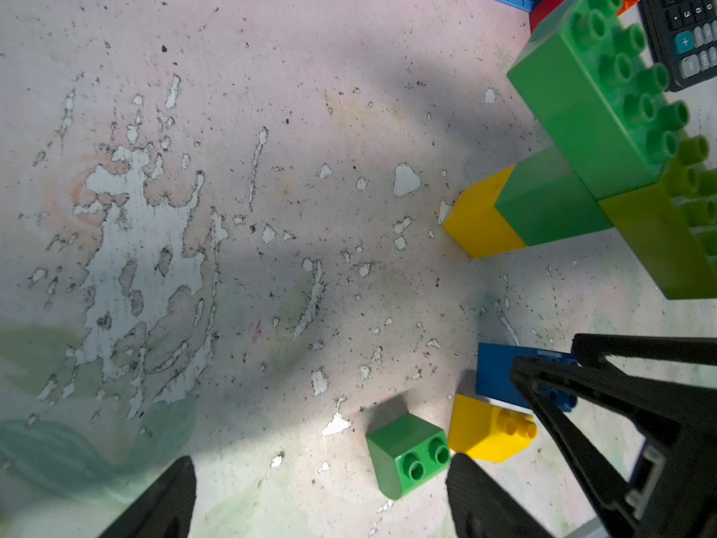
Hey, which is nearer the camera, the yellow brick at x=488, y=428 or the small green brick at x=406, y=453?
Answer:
The small green brick.
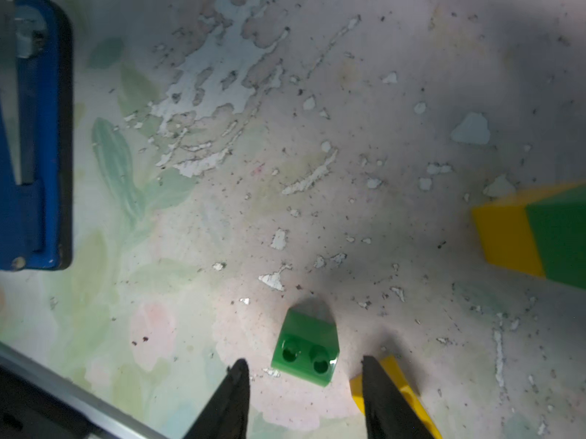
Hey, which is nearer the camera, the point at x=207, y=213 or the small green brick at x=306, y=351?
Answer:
The small green brick at x=306, y=351.
